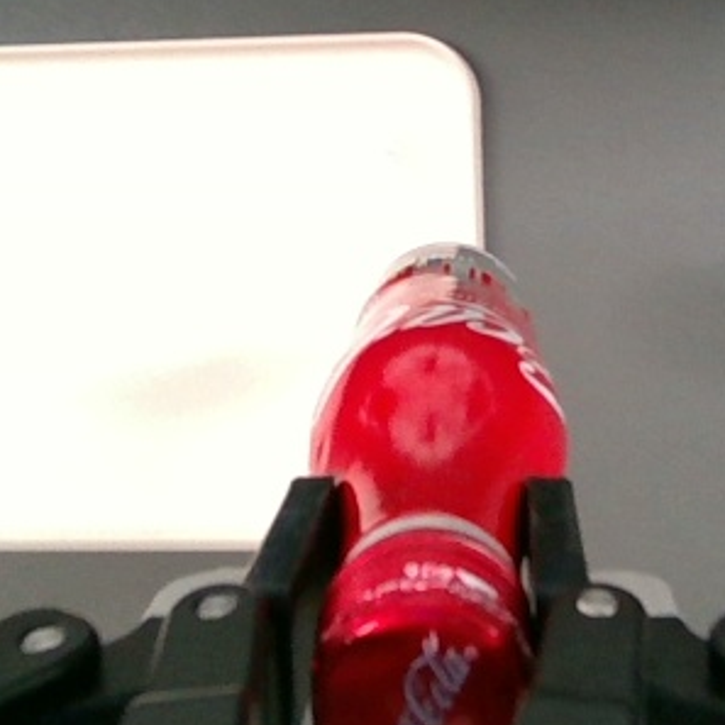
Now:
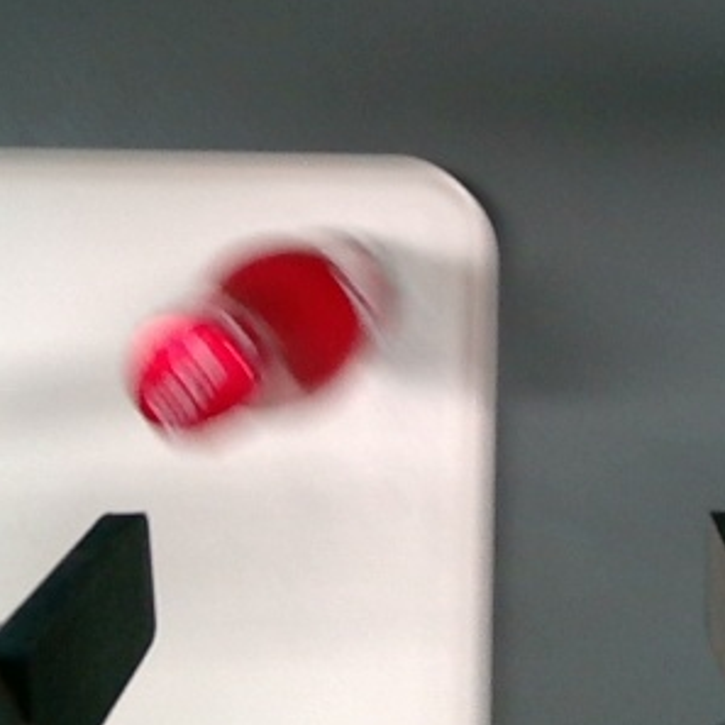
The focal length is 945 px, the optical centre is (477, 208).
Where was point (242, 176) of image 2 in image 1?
[275, 53]
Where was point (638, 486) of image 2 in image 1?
[599, 287]
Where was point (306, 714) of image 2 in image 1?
hidden
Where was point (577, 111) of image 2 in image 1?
out of view
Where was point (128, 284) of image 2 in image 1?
[189, 143]
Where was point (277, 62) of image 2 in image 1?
out of view
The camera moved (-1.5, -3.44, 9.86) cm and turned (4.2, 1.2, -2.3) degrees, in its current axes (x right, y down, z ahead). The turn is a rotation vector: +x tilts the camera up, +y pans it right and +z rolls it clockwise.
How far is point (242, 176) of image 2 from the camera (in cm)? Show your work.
Same point in image 1: (275, 53)
Lens distortion: small
With the camera's turn undone = (275, 53) rotated by (-4.2, -1.2, 2.3) degrees = (261, 115)
Disparity in y = 115 − 176 = -61 px
Pixels from centre = 115 − 208 = -93 px
Depth = (focal length × move down − pixels from centre × move ahead) / disparity = (945 × (-3.44) − (-93) × 9.86) / (-61) = (-3250.8 − (-916.98)) / (-61) = -2333.82 / (-61) = 38.3 cm
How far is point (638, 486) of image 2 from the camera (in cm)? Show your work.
Same point in image 1: (599, 287)
Lens distortion: small
With the camera's turn undone = (599, 287) rotated by (-4.2, -1.2, 2.3) degrees = (575, 362)
Disparity in y = 362 − 486 = -124 px
Pixels from centre = 362 − 208 = 154 px
Depth = (focal length × move down − pixels from centre × move ahead) / disparity = (945 × (-3.44) − 154 × 9.86) / (-124) = (-3250.8 − 1518.44) / (-124) = -4769.24 / (-124) = 38.5 cm
